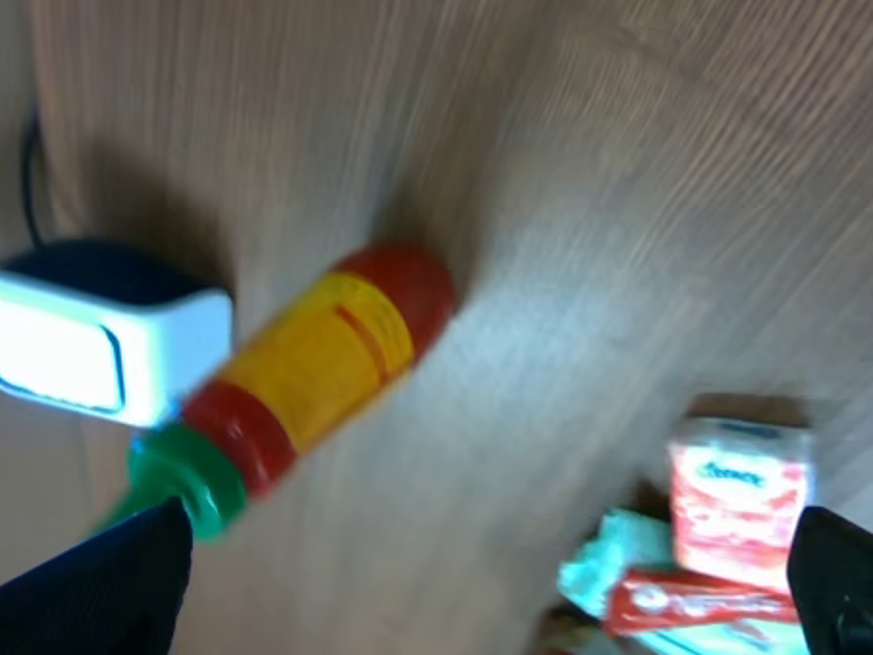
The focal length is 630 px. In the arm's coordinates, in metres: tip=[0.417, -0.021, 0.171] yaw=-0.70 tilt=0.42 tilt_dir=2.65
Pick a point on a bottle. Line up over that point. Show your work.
Bottle: pixel (351, 336)
Spot straight below the gripper: (682, 185)
Gap right in the image ≈ -0.108 m
Gap up in the image ≈ -0.056 m
Image right, in the arm's axes = (cos(yaw), sin(yaw)) = (cos(-0.70), sin(-0.70)) = (0.765, -0.644)
Image up, in the arm's axes = (-sin(yaw), cos(yaw)) = (0.644, 0.765)
Move = gap right · image right + gap up · image up = -0.108 · (0.765, -0.644) + (-0.056) · (0.644, 0.765) = (-0.119, 0.027) m
Target = tip + move = (0.417, -0.021) + (-0.119, 0.027) = (0.298, 0.006) m
Distance to move = √((-0.119)² + 0.027²) = 0.122 m
Already lined up (within 0.02 m)? 0.122 ≥ 0.02, so no
